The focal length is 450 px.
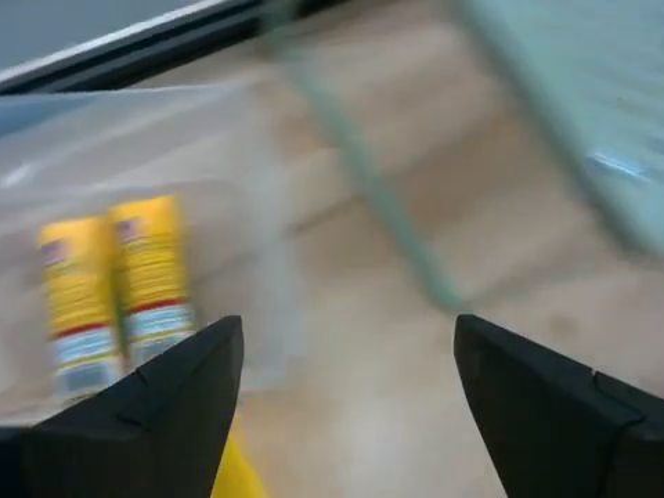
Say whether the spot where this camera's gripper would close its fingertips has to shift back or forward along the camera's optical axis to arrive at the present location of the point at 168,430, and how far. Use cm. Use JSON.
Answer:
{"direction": "back", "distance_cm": 4.8}

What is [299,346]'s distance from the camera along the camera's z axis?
26.4 centimetres

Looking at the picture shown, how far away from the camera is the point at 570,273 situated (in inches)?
12.36

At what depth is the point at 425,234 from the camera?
29.9 centimetres

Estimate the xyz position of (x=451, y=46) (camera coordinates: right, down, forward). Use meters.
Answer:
(0.091, -0.154, 0.345)

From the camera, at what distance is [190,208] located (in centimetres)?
27.3

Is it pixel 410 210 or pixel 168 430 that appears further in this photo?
pixel 410 210

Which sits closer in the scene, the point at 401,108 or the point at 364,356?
the point at 364,356

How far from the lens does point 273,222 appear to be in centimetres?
28.1

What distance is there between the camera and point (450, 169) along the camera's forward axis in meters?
0.316

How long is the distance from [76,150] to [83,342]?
0.125 m

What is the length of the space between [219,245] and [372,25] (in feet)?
0.663

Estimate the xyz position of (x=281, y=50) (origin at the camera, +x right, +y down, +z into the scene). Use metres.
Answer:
(-0.036, -0.140, 0.314)

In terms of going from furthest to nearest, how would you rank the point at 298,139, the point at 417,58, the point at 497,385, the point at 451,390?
the point at 417,58 → the point at 298,139 → the point at 451,390 → the point at 497,385

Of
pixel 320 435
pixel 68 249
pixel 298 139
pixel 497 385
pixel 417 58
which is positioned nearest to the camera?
pixel 497 385

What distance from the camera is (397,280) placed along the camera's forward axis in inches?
11.29

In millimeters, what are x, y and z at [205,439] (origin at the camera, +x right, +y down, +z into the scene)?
(-23, 34, 78)

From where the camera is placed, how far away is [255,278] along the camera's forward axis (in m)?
0.270

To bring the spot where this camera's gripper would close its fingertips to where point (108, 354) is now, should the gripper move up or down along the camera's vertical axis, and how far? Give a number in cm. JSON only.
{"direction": "down", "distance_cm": 3.3}

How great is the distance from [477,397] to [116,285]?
20.6 centimetres

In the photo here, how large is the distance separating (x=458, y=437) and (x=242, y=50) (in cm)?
28.9

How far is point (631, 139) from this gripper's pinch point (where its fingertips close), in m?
0.118

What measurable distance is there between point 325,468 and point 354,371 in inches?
2.20

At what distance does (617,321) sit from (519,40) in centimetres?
23.7

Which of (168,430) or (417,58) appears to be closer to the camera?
(168,430)

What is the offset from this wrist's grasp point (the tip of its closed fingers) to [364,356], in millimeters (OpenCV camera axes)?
(14, 44, 161)

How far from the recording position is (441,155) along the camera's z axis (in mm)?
317
